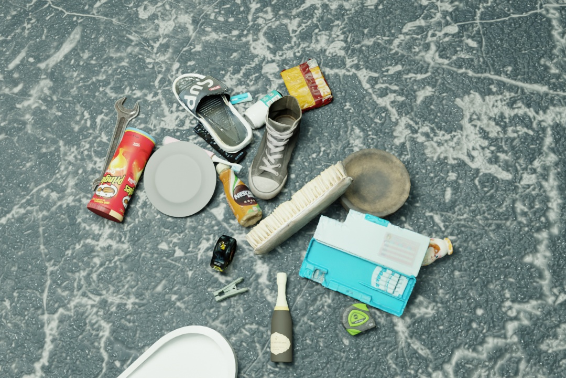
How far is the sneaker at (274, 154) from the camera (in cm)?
110.2
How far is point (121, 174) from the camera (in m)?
1.10
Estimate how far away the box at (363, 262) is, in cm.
101.2
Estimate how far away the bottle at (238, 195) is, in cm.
111.7
